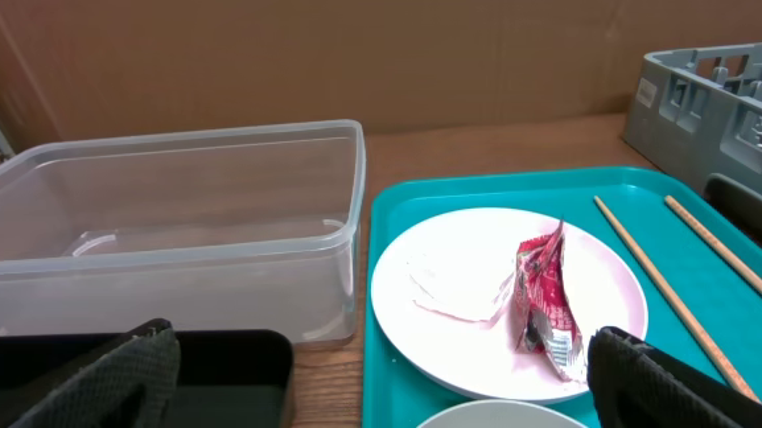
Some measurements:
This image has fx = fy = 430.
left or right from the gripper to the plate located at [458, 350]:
Right
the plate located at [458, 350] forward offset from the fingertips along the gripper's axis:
13 centimeters
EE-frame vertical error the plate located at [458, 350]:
Down by 14 centimeters
